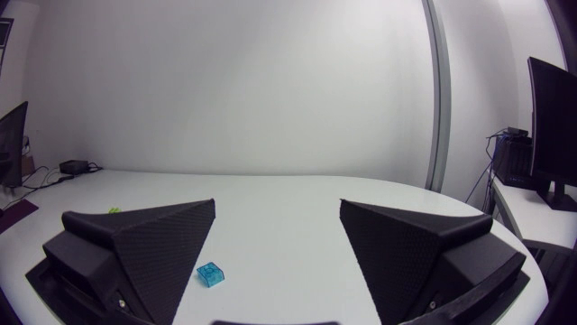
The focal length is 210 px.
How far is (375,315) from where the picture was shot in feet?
0.608

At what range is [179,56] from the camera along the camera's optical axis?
709mm

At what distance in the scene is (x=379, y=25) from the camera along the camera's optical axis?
26.52 inches

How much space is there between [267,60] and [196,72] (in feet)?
0.947

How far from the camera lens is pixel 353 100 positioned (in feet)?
2.466

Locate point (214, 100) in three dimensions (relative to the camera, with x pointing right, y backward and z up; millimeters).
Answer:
(-259, -754, 200)

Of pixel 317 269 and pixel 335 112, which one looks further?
pixel 335 112

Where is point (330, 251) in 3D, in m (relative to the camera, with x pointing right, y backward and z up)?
(0.092, -0.343, -0.185)

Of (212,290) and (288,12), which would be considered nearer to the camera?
(212,290)

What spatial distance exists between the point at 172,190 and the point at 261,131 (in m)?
0.393

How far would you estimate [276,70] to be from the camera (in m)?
0.729

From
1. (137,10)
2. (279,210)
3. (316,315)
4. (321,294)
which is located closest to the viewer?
(316,315)

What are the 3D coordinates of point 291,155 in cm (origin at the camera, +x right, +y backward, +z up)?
(4.3, -80.3, -1.4)

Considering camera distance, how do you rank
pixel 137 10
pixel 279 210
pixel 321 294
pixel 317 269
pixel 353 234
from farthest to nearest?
pixel 137 10 → pixel 279 210 → pixel 317 269 → pixel 321 294 → pixel 353 234

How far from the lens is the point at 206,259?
31.2 cm

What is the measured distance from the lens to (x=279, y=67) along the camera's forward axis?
72.6 centimetres

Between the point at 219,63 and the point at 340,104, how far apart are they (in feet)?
1.623

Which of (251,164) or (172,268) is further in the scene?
(251,164)

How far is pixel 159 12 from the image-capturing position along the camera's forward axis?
650 millimetres

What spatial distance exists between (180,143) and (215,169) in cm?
18.7

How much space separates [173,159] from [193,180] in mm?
174

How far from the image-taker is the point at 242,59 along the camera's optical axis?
0.718m

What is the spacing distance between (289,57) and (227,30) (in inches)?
10.78
